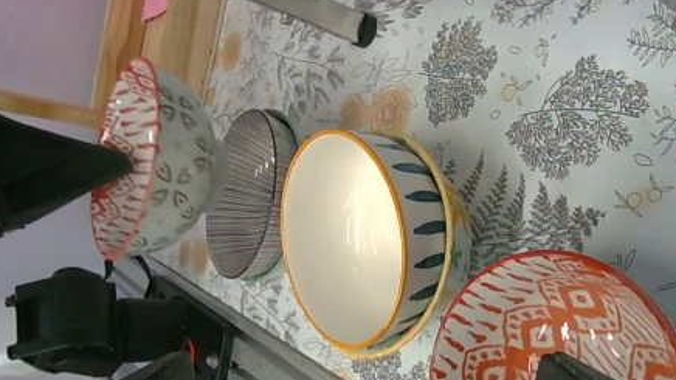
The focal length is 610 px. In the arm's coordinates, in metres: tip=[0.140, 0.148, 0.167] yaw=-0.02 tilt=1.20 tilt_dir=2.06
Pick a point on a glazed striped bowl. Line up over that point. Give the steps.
Glazed striped bowl: pixel (362, 200)
Spot straight below the gripper: (649, 326)
Offset right in the picture ≈ -0.150 m
Offset up in the picture ≈ 0.067 m
Picture right, in the arm's axes = (cos(yaw), sin(yaw)) = (cos(-0.02), sin(-0.02)) = (1.000, -0.020)
Picture up, in the arm's axes = (-sin(yaw), cos(yaw)) = (0.020, 1.000)
Move = offset right × picture right + offset up × picture up = -0.150 × (1.000, -0.020) + 0.067 × (0.020, 1.000) = (-0.149, 0.070) m
New position = tip + move = (0.140, 0.148) + (-0.149, 0.070) = (-0.009, 0.218) m
Length of the move = √((-0.149)² + 0.070²) = 0.165 m
Lined up to begin with (within 0.02 m)? 0.165 ≥ 0.02, so no
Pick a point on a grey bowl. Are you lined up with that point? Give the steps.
Grey bowl: pixel (234, 214)
Spot straight below the gripper: (649, 326)
Offset right in the picture ≈ -0.292 m
Offset up in the picture ≈ 0.075 m
Picture right, in the arm's axes = (cos(yaw), sin(yaw)) = (cos(-0.02), sin(-0.02)) = (1.000, -0.020)
Picture up, in the arm's axes = (-sin(yaw), cos(yaw)) = (0.020, 1.000)
Move = offset right × picture right + offset up × picture up = -0.292 × (1.000, -0.020) + 0.075 × (0.020, 1.000) = (-0.290, 0.081) m
New position = tip + move = (0.140, 0.148) + (-0.290, 0.081) = (-0.150, 0.229) m
Length of the move = √((-0.290)² + 0.081²) = 0.301 m
Lined up (within 0.02 m)? 0.301 ≥ 0.02, so no
